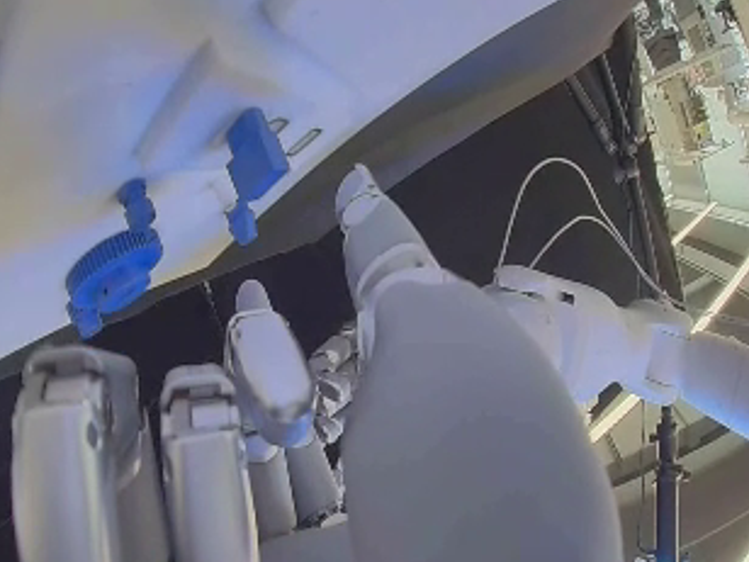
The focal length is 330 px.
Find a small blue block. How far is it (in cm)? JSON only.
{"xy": [249, 156], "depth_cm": 12.1}
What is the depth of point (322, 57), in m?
0.114
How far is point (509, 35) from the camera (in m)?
0.191
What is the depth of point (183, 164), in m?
0.123
